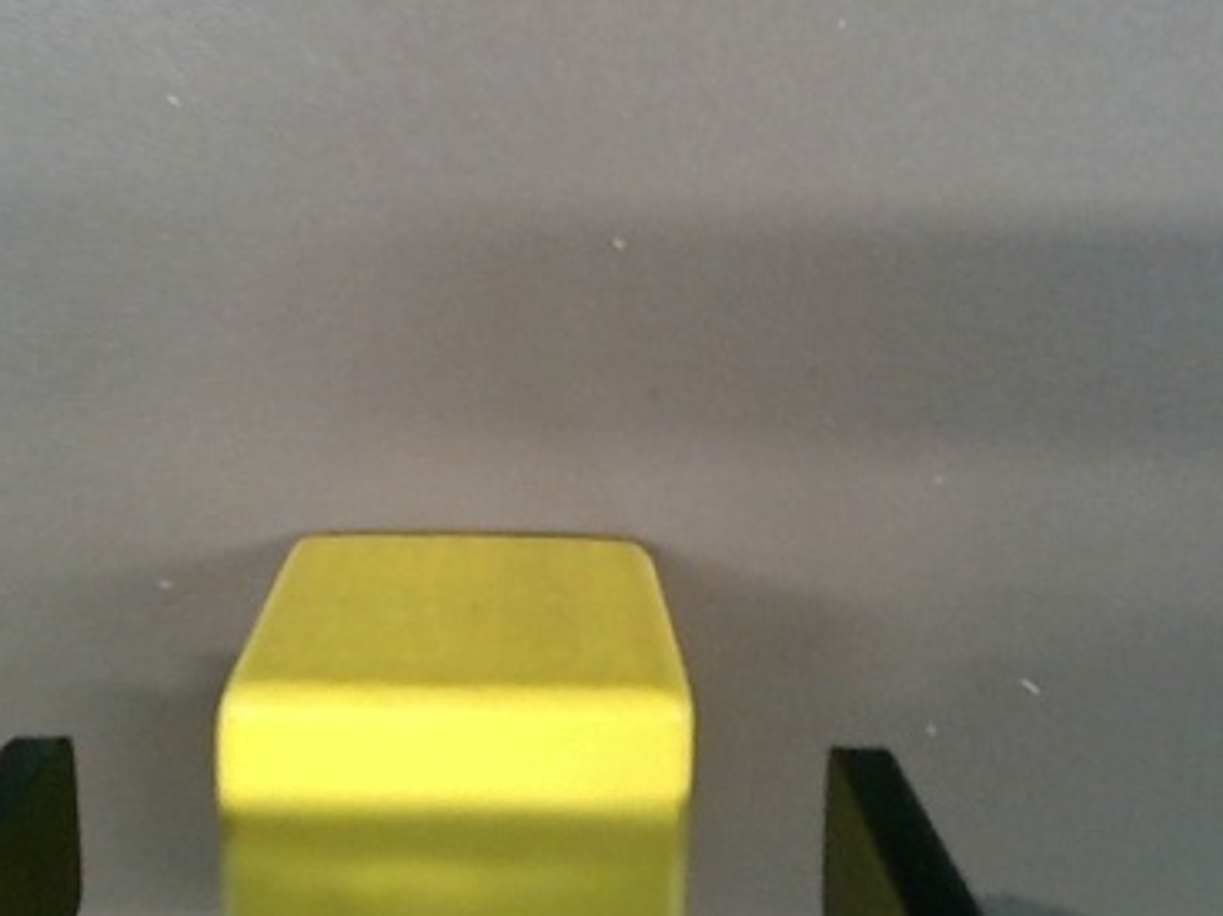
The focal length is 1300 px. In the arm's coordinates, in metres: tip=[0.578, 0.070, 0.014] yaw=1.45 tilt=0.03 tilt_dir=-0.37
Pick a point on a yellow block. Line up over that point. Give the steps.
Yellow block: pixel (456, 713)
Where the gripper would land: (464, 780)
Error right in the image ~ 0.001 m
Error up in the image ~ 0.020 m
Image right, in the arm's axes = (cos(yaw), sin(yaw)) = (cos(1.45), sin(1.45)) = (0.121, 0.993)
Image up, in the arm's axes = (-sin(yaw), cos(yaw)) = (-0.993, 0.121)
Move = error right * image right + error up * image up = 0.001 * (0.121, 0.993) + 0.020 * (-0.993, 0.121) = (-0.020, 0.003) m
Target = tip + move = (0.578, 0.070) + (-0.020, 0.003) = (0.558, 0.073) m
Distance to move = sqrt((-0.020)**2 + 0.003**2) = 0.02022 m
Already lined up (within 0.02 m)? 0.02022 >= 0.02, so no
